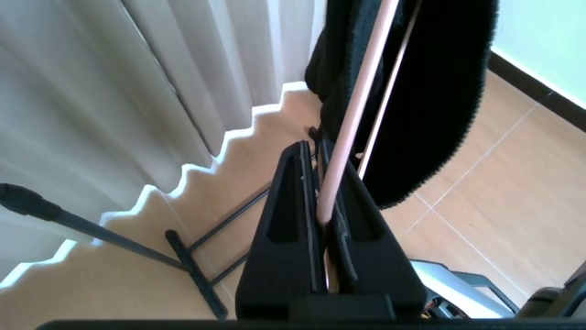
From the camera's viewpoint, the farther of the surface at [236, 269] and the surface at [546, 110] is the surface at [546, 110].
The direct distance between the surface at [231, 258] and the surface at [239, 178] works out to 33 centimeters.
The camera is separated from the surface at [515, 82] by 142 centimeters.
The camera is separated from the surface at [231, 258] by 115 centimeters.
